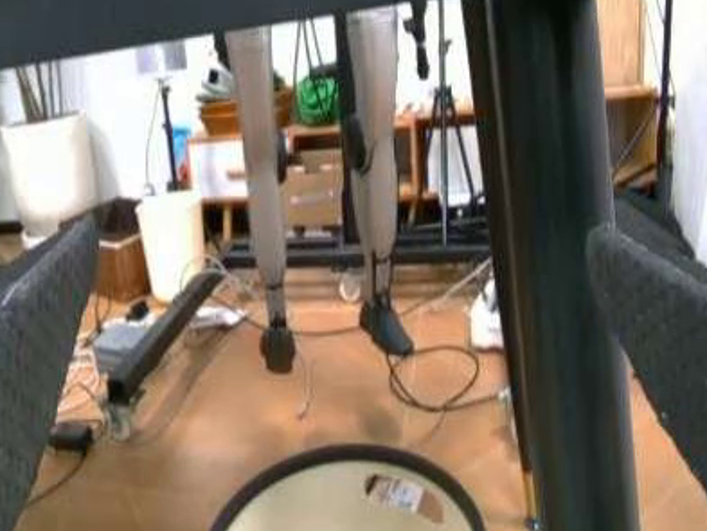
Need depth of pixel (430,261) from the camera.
193.1 cm.
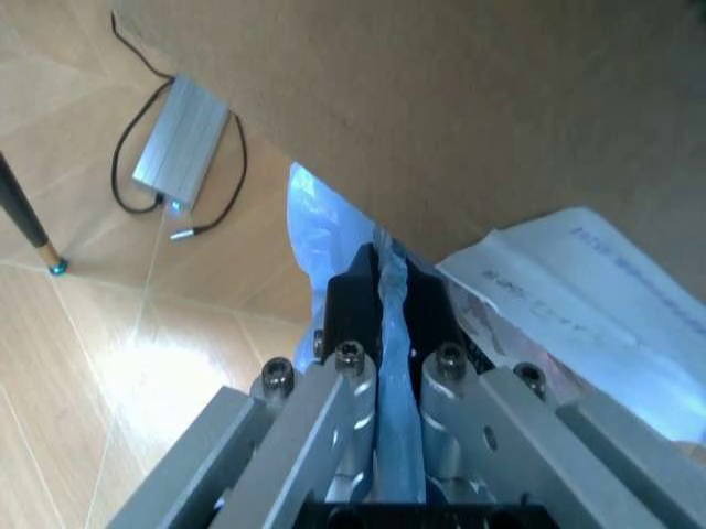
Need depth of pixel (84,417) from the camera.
72.4 cm.
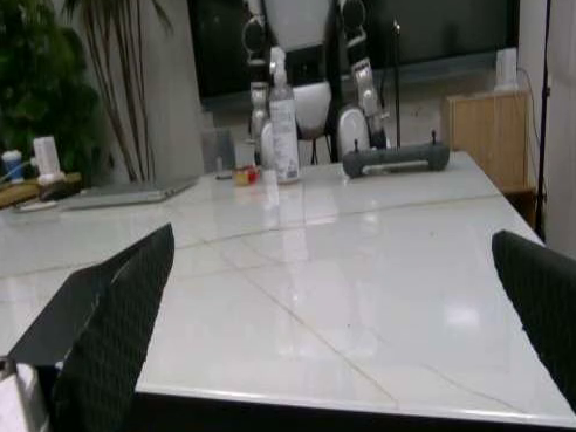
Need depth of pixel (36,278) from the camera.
52.9 cm.
